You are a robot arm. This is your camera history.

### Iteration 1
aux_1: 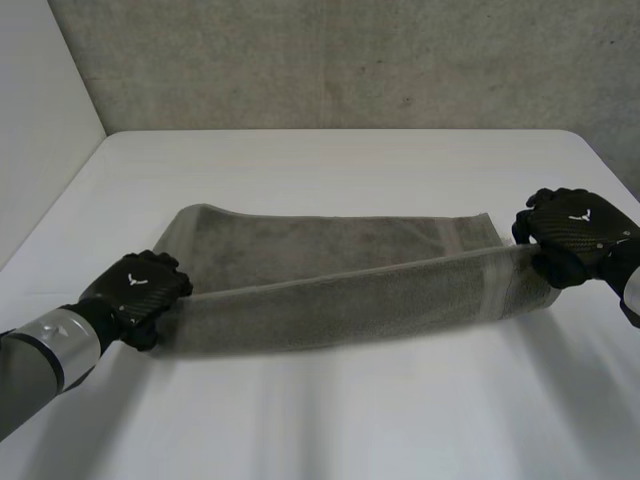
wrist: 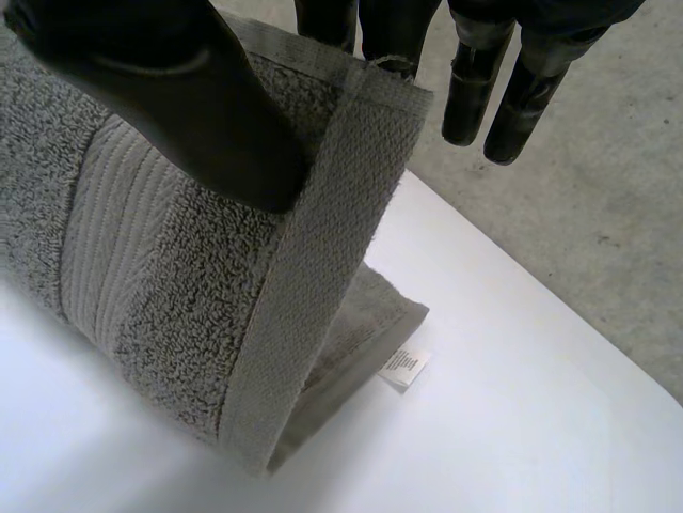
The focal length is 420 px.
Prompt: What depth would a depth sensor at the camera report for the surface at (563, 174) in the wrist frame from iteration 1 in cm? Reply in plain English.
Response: Maybe 60.3 cm.

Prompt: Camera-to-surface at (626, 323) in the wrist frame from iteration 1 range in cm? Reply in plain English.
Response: Close to 59.9 cm.


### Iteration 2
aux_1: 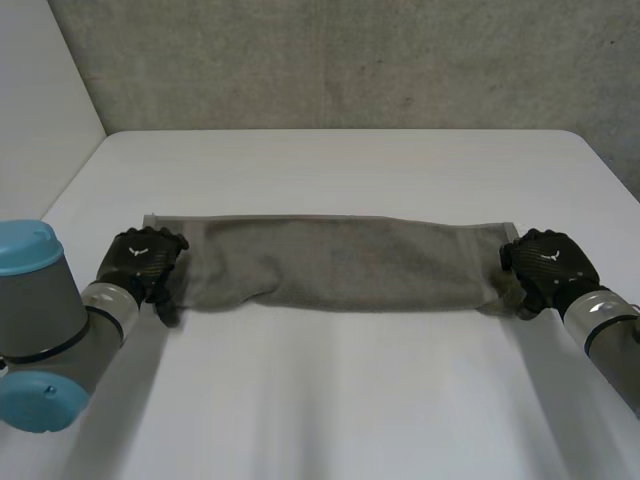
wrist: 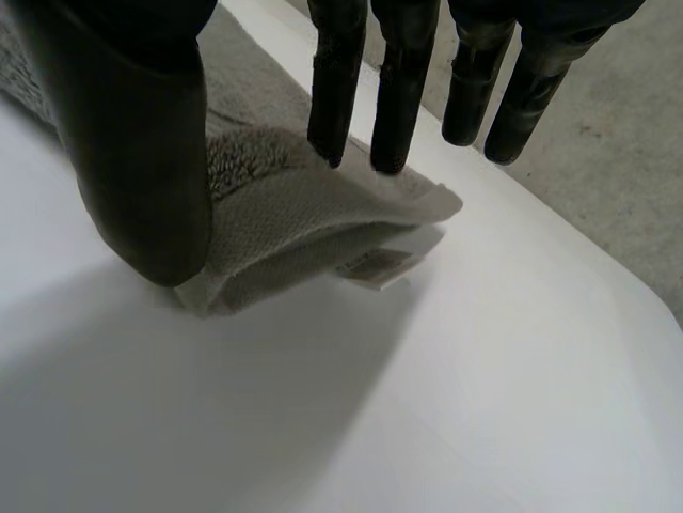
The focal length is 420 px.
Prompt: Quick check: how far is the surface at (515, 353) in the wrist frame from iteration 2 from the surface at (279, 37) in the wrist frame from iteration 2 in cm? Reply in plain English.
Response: 44.7 cm or so.

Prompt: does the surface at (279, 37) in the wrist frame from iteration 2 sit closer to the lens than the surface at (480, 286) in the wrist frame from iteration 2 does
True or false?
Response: false

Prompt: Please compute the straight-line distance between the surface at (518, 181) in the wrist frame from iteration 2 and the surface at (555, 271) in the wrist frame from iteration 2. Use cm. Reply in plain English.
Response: approx 24.7 cm

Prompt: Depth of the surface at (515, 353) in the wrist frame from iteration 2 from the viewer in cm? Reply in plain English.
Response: Close to 26.8 cm.

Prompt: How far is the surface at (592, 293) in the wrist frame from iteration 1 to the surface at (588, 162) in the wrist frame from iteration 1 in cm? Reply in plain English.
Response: Approximately 18.9 cm.

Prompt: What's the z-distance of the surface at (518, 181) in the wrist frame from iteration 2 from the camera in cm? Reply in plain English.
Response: It's roughly 61.8 cm from the lens.

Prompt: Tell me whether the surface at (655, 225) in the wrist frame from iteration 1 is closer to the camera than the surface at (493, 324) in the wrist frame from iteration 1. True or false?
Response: false

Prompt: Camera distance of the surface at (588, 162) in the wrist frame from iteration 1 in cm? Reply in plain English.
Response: Close to 58.4 cm.

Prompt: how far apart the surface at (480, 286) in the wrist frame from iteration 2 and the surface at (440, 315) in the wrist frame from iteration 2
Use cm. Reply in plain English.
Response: approx 6.7 cm

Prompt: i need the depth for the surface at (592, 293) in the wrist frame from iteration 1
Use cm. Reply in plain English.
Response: Its depth is about 61.4 cm.

